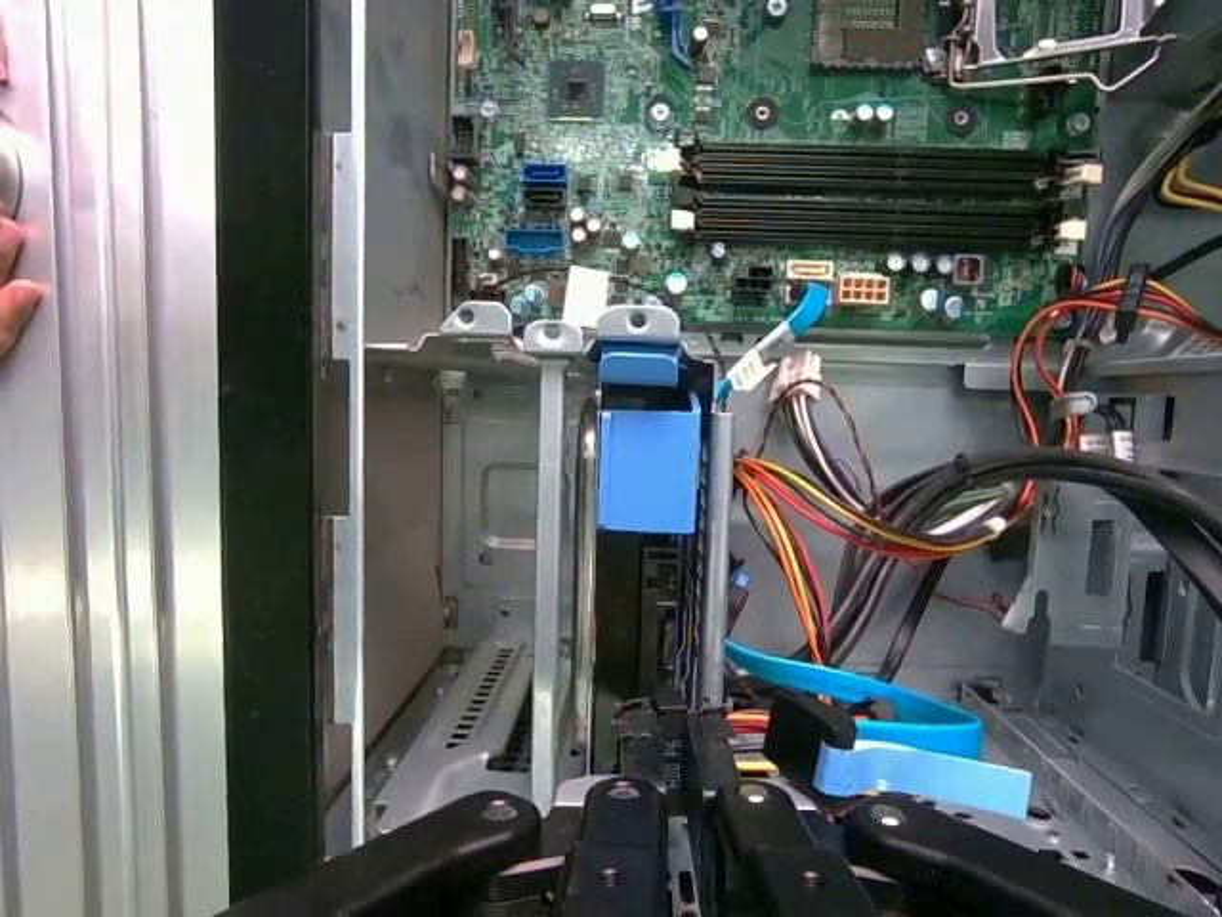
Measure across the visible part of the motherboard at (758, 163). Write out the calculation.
Actual size ~ 23.3 cm
Opposite edges: (451, 160), (1096, 168)
Size in the image = sqrt((1096 - 451)**2 + (168 - 160)**2) = 645 px
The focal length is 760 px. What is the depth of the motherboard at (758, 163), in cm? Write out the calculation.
Depth = focal length * actual size / size in the image = 760 * 23.3 / 645 = 27.5 cm
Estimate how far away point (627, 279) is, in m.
0.291
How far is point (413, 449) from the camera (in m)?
0.272
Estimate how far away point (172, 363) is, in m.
0.324
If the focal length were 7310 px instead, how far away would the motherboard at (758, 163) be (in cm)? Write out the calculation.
Depth = focal length * actual size / size in the image = 7310 * 23.3 / 645 = 264.1 cm
